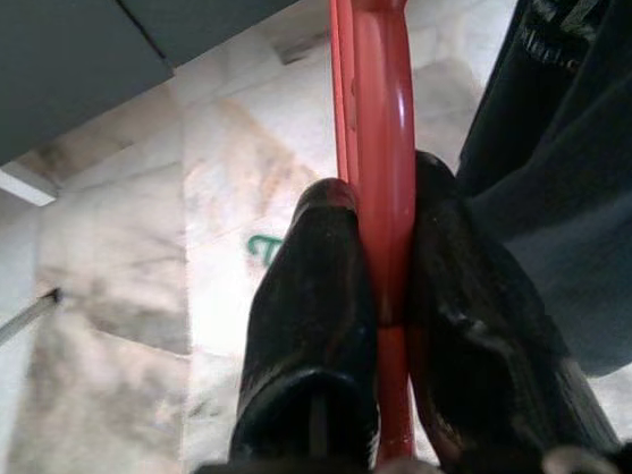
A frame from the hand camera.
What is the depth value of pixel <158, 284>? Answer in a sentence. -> The distance from the camera to pixel <158, 284> comes out to 82.1 cm.
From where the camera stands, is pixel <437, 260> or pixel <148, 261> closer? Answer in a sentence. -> Of pixel <437, 260> and pixel <148, 261>, the camera is closer to pixel <437, 260>.
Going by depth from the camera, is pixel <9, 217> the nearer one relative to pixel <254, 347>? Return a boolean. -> false
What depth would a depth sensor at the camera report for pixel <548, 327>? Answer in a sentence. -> In this image, the depth of pixel <548, 327> is roughly 6.1 cm.
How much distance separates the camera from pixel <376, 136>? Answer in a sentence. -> The range from the camera to pixel <376, 136> is 6.4 cm.
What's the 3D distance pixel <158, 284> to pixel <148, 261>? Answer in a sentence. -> As the crow flies, pixel <158, 284> to pixel <148, 261> is 5.0 cm.
